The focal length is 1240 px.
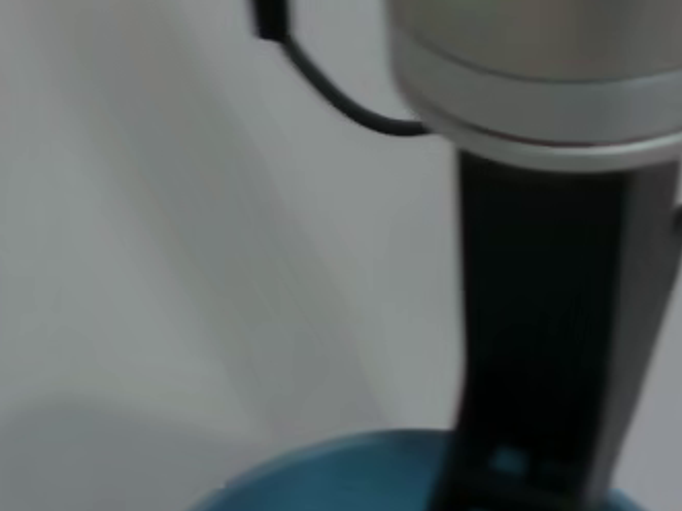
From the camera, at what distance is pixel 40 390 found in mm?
428

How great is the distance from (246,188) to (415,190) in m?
0.075

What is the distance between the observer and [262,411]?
448 mm

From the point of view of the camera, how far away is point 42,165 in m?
0.494

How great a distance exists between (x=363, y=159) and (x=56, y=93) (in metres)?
0.134

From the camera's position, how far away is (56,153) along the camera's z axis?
0.500 metres

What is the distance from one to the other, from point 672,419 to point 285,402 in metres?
0.156

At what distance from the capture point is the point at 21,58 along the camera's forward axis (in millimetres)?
529

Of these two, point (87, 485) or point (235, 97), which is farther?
point (235, 97)

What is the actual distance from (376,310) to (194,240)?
77mm

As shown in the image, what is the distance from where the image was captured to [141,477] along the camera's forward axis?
416 millimetres

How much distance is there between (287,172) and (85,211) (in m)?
0.091

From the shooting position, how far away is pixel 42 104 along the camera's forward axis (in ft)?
1.691

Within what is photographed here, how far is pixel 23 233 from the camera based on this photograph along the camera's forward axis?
470mm

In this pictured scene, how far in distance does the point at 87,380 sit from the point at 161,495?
0.170 feet

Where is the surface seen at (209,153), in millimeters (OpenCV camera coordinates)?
(-55, -43, 523)

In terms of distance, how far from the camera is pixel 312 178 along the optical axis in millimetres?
530

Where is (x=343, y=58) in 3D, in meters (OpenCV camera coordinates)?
(0.001, -0.091, 0.584)

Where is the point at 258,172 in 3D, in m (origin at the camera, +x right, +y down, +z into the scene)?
(-0.035, -0.035, 0.524)
